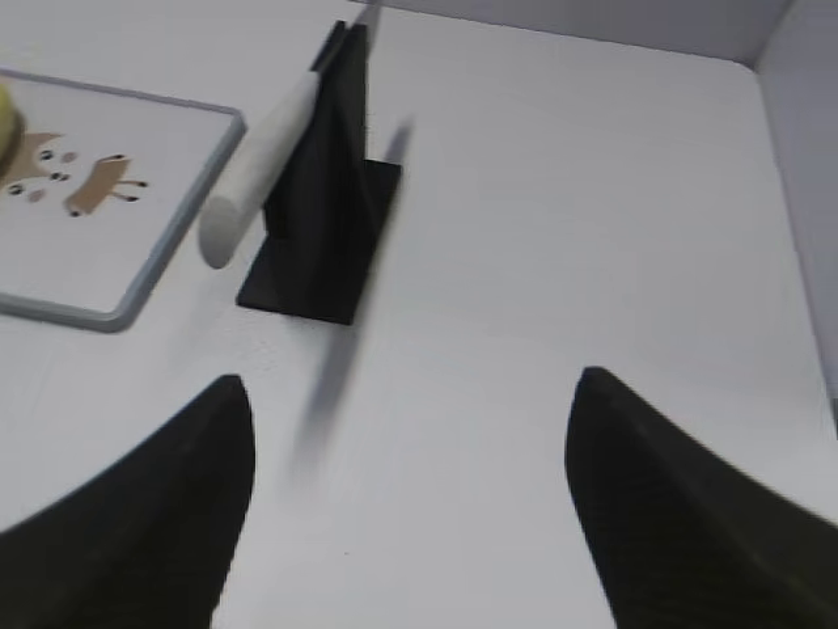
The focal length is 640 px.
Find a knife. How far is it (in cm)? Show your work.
Location: (255, 163)
Endpoints: (236, 151), (278, 177)
Size in pixels = sqrt((278 - 236)^2 + (177 - 151)^2) = 49 px
True size ≈ 2.2 cm
Distance from the camera = focal length * true size / size in pixels = 640 * 2.2 / 49 = 28.7 cm
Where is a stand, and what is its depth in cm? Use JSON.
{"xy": [321, 211], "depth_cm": 40.0}
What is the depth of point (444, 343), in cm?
41.4
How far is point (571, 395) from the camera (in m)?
0.398
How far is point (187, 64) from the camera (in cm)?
57.1
